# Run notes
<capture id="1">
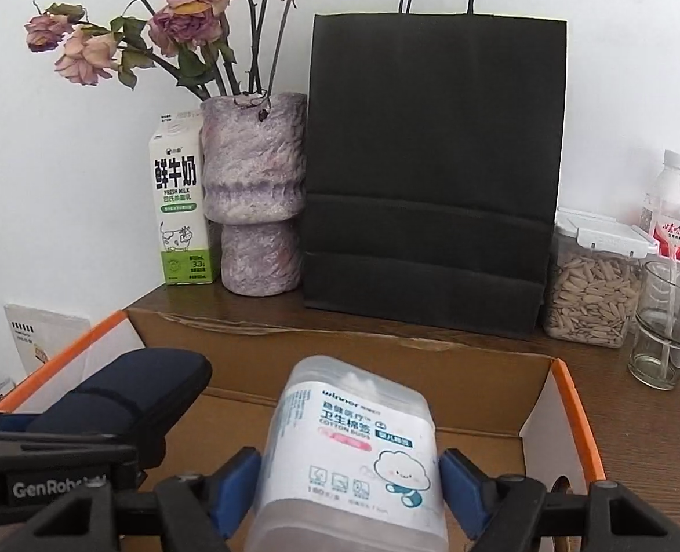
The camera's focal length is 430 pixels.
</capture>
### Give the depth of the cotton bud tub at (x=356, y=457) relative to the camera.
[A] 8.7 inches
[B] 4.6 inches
B

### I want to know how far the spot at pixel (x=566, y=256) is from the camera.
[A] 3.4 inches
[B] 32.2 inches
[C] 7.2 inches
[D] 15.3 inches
D

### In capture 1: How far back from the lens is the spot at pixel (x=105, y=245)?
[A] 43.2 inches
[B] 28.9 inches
B

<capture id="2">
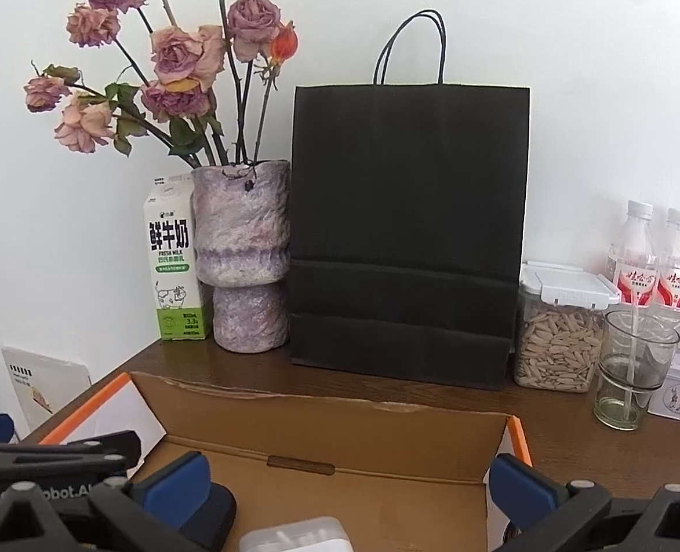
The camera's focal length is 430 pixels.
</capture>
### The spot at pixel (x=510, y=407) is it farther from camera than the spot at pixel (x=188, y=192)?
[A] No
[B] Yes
A

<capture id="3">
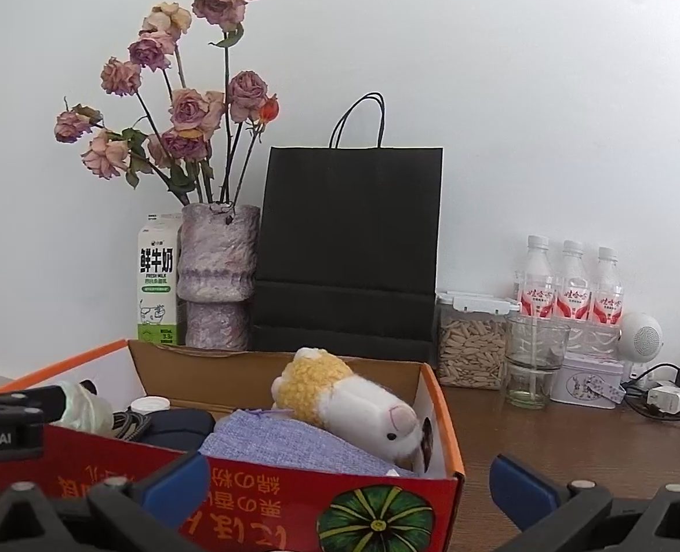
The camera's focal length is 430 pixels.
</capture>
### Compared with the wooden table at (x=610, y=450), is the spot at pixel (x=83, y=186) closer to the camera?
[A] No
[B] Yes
A

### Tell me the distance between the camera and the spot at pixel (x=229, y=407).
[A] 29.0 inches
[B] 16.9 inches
B

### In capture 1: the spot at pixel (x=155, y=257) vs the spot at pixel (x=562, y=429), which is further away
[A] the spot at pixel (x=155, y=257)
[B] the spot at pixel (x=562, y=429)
A

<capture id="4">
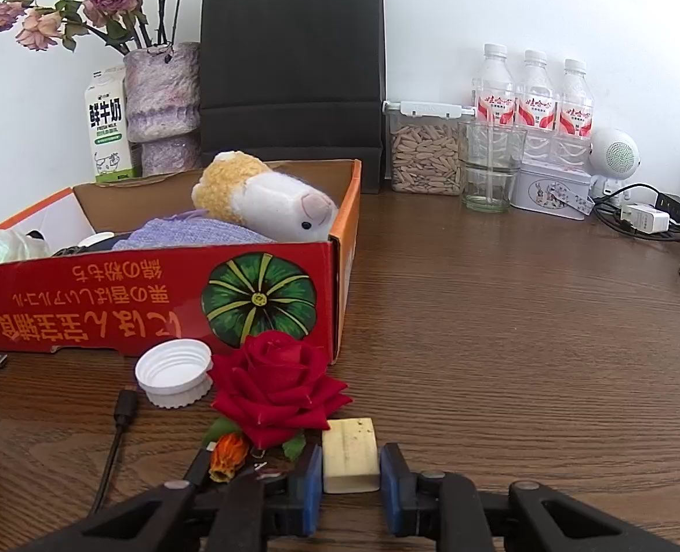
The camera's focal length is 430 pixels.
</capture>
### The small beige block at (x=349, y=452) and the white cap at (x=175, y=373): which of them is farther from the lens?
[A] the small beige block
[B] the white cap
B

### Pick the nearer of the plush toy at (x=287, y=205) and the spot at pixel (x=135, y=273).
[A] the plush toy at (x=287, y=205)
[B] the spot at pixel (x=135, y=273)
B

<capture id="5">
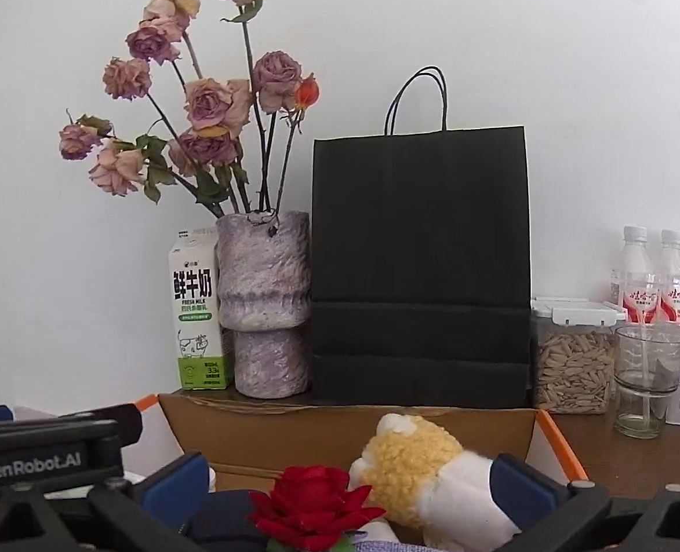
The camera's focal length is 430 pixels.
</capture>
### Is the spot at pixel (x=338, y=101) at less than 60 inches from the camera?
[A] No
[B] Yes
B

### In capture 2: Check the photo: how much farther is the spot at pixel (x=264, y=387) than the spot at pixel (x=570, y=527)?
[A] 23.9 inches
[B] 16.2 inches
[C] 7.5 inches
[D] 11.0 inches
B

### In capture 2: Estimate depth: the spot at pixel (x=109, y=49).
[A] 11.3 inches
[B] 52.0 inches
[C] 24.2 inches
C

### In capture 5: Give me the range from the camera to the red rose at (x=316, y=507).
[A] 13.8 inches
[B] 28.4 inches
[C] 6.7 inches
C

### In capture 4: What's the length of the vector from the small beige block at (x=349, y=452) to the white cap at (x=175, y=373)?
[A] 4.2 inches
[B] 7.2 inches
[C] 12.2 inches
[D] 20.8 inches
A

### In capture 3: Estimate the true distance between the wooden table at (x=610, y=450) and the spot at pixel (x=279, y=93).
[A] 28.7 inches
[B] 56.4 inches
A

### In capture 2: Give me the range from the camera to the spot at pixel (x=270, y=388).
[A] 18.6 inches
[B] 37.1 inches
A

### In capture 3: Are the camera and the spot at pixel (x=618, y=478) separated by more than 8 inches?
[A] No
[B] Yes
B

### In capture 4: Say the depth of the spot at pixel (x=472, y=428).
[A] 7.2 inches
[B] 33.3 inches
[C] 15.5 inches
A

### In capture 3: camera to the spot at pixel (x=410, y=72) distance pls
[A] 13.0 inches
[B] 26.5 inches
B

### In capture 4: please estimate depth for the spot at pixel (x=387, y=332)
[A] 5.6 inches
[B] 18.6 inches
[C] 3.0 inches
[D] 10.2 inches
D

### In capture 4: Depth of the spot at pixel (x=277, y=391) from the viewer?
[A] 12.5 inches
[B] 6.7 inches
B

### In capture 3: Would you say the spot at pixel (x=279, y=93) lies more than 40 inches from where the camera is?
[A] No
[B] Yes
A

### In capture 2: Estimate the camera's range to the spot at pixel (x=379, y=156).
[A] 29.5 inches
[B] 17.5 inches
B

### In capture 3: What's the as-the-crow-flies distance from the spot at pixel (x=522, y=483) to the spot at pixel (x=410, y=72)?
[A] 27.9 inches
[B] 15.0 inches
A

